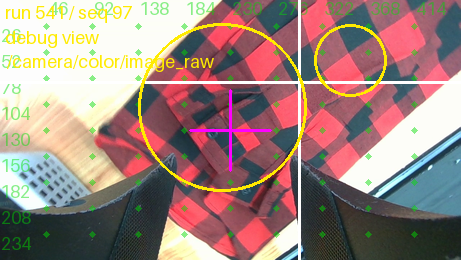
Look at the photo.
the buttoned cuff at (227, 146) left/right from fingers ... left: 0.7 cm
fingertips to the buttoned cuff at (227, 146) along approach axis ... 8.6 cm
